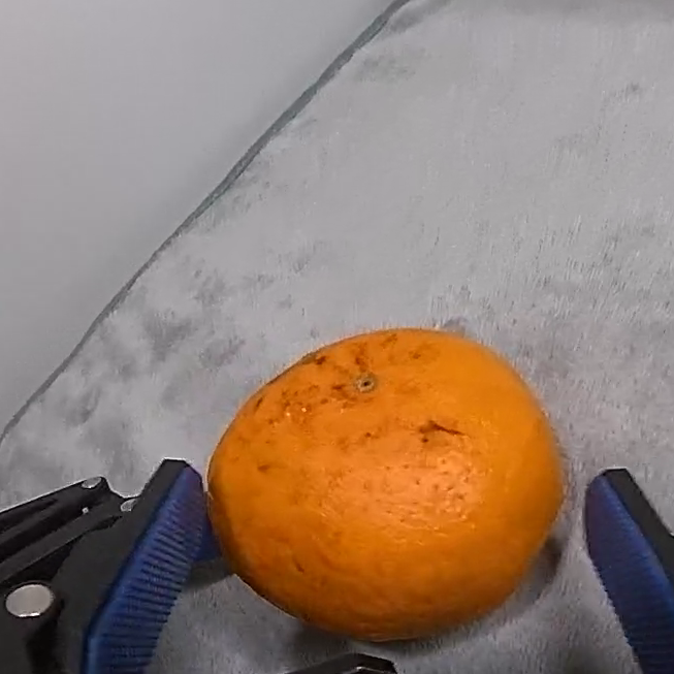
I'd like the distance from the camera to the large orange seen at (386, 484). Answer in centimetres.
Looking through the camera, the large orange seen at (386, 484) is about 10.4 centimetres away.
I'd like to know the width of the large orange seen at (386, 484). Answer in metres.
Side to side, the width of the large orange seen at (386, 484) is about 0.067 metres.
